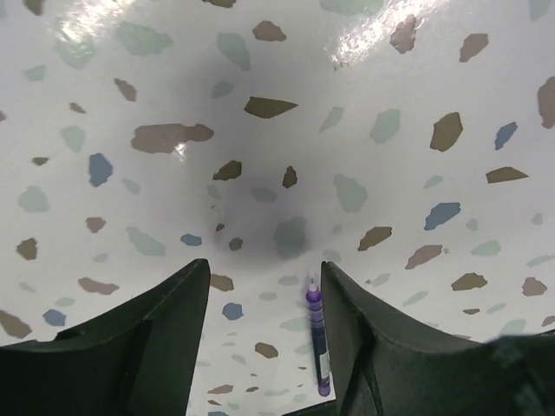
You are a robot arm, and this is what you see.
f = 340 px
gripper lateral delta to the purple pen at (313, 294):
right by 2.5 centimeters
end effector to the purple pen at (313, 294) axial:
0.9 centimeters
